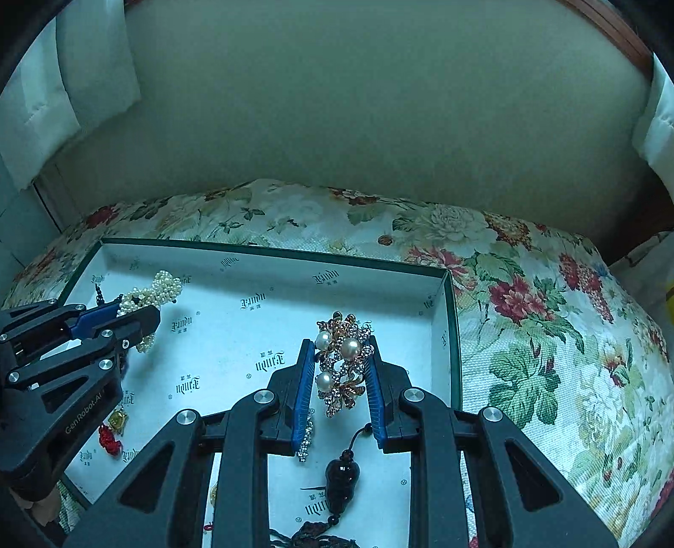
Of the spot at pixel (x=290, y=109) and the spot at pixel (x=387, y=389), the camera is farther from the spot at pixel (x=290, y=109).
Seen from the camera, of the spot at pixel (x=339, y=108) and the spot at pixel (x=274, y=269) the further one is the spot at pixel (x=339, y=108).
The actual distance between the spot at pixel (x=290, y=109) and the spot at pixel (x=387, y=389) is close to 33.1 centimeters.
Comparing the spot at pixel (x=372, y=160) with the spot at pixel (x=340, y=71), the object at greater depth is the spot at pixel (x=372, y=160).
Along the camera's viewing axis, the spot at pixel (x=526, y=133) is 25.1 centimeters out.
